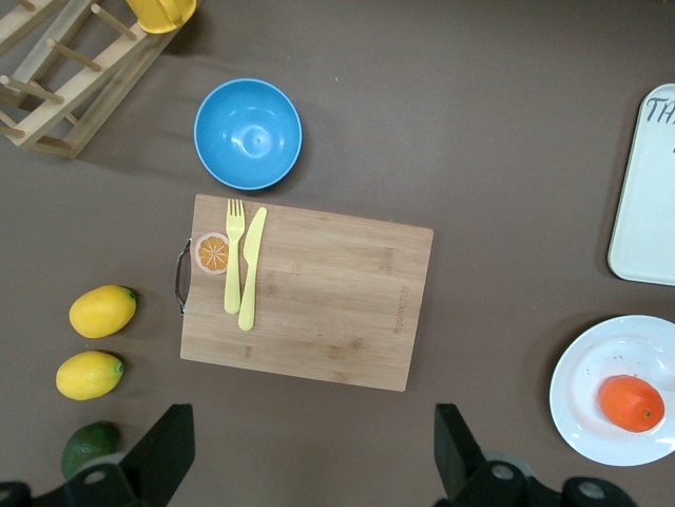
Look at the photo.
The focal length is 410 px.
Would the hand remain short of the cutting board at (341, 284) following a 30 inches forward move along its axis?
[A] Yes
[B] No
Answer: B
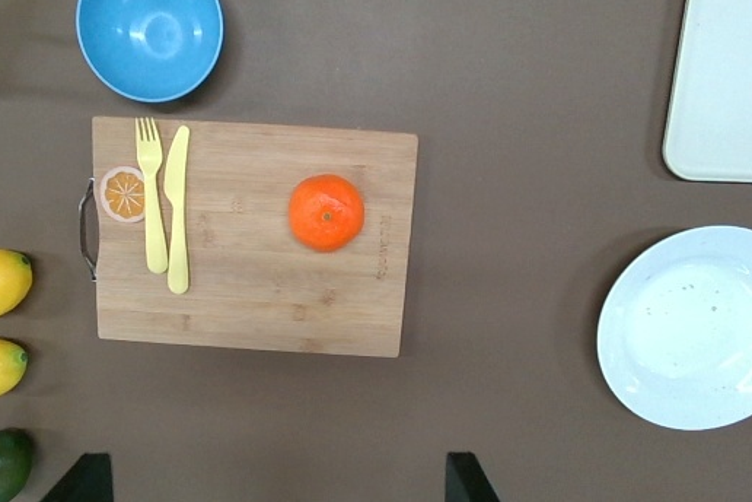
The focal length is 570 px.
Would the hand remain short of the cutting board at (264, 292) following a 14 inches forward move along its axis?
[A] Yes
[B] No
Answer: A
